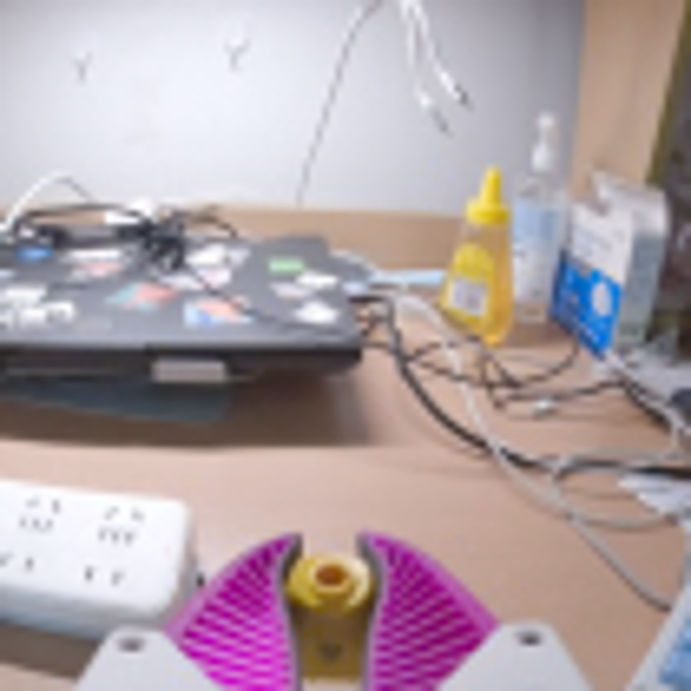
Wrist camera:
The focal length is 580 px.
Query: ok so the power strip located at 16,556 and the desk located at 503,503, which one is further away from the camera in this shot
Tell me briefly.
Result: That would be the desk.
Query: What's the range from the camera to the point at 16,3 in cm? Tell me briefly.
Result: Estimated at 59.9 centimeters.
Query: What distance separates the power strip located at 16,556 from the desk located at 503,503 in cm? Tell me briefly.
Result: Somewhere around 25.6 centimeters.
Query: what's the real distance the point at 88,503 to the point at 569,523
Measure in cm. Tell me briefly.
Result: My estimate is 25.4 centimeters.
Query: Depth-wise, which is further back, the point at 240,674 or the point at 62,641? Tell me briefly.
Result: The more distant is the point at 62,641.
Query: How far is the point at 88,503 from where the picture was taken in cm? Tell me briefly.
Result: 24.7 centimeters.
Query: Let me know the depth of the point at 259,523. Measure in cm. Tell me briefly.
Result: 29.0 centimeters, roughly.
